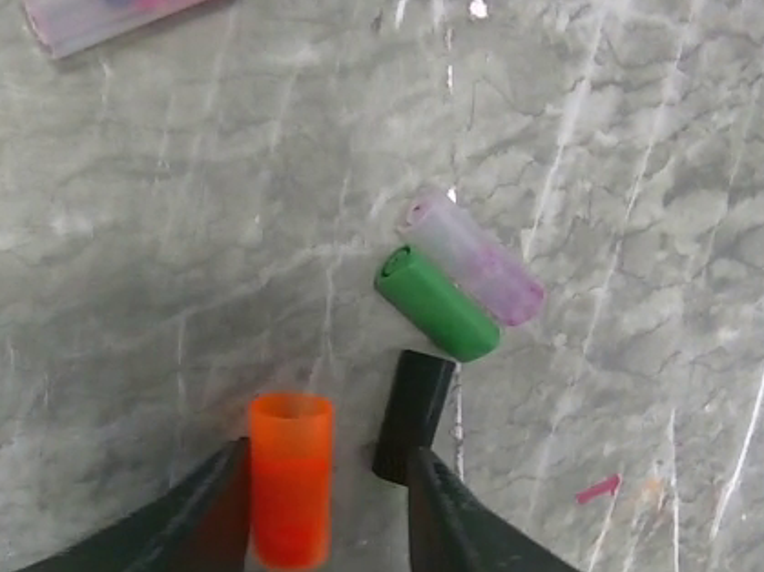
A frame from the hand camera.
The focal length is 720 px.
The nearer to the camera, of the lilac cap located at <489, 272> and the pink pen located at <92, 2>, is the pink pen.
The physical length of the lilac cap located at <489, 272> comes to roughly 4 centimeters.
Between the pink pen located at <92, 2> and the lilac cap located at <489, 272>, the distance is 10 centimeters.
